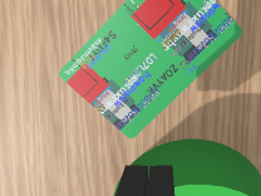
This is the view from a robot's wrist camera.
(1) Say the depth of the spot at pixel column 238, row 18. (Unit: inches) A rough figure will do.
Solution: That's 7 inches.
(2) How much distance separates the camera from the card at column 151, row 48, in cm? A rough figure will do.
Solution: Depth: 18 centimetres.
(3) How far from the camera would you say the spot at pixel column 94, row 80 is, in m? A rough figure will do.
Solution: It's 0.19 metres away.
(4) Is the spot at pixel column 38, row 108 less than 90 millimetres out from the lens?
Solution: no
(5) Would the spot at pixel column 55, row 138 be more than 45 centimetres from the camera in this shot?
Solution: no
